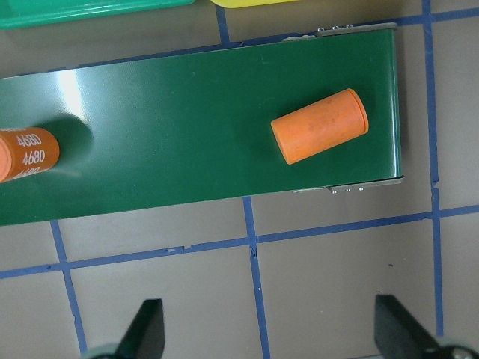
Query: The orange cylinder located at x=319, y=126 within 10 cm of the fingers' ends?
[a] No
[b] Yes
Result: a
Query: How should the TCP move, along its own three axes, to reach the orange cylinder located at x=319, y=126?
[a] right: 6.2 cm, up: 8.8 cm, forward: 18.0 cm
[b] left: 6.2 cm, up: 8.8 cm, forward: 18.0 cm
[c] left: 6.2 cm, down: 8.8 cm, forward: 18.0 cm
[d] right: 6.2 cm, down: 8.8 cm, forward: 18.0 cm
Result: a
